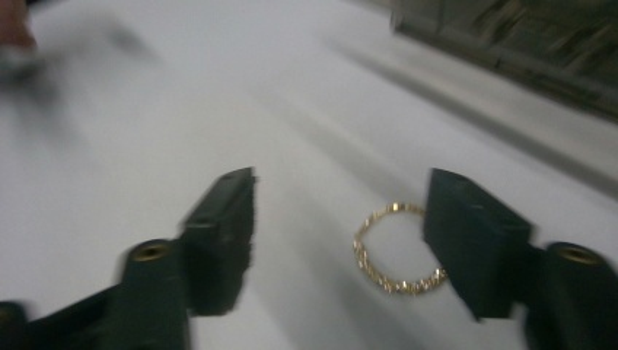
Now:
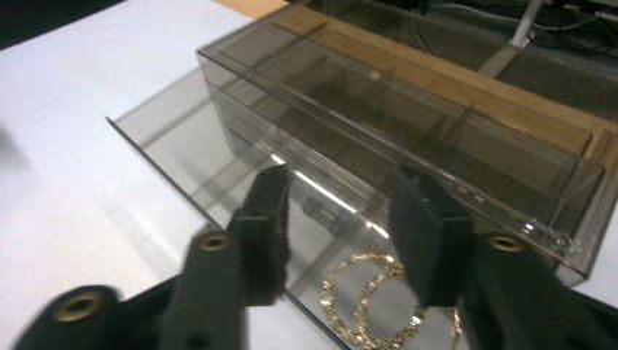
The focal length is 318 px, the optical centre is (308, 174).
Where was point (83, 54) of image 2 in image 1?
out of view
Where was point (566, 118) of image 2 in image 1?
out of view
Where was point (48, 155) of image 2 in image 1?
[179, 50]
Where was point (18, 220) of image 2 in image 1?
[161, 108]
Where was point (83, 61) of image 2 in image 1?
out of view
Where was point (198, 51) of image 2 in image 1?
out of view
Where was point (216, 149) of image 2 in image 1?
[369, 31]
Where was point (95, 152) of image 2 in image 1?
[227, 44]
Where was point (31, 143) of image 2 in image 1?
[160, 42]
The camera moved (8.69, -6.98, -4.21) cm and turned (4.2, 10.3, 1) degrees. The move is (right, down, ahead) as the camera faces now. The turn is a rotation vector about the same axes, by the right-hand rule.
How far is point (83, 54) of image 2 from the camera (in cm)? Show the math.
Match in image 1: out of view, so can't triangulate
Depth ≈ 42.1 cm
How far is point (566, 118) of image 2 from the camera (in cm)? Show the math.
Match in image 1: out of view, so can't triangulate
Depth ≈ 19.9 cm
